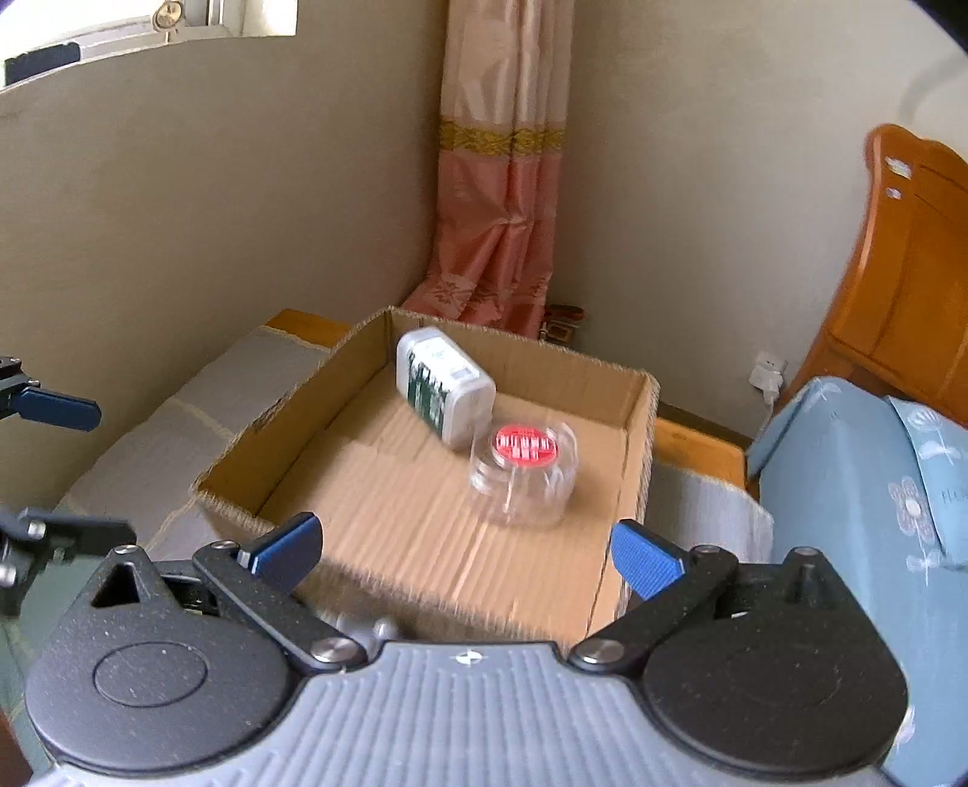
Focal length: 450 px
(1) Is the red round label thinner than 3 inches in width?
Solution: yes
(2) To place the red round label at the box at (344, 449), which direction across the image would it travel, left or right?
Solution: left
